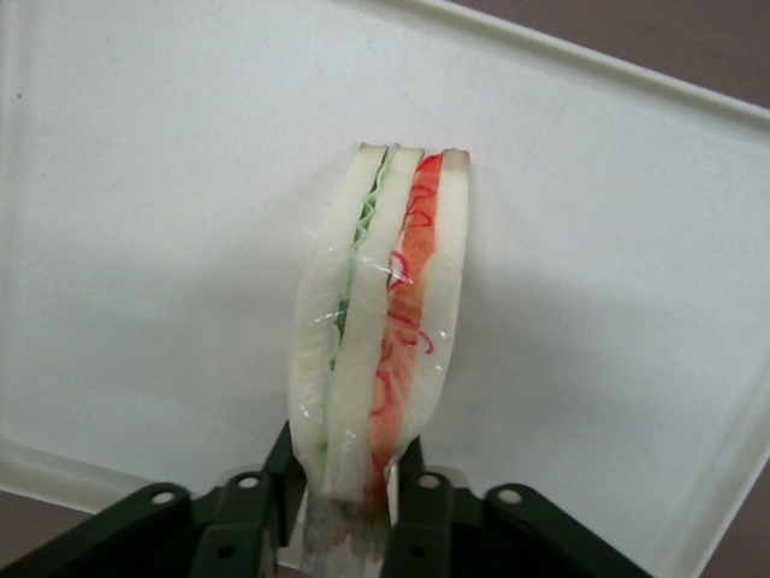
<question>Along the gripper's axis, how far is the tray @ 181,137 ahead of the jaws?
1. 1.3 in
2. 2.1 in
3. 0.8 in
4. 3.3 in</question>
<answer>2</answer>
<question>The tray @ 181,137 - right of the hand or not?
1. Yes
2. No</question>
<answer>2</answer>
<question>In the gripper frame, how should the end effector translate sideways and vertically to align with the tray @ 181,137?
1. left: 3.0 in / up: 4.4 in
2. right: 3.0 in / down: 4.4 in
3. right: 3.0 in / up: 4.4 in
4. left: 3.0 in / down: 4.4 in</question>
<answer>1</answer>
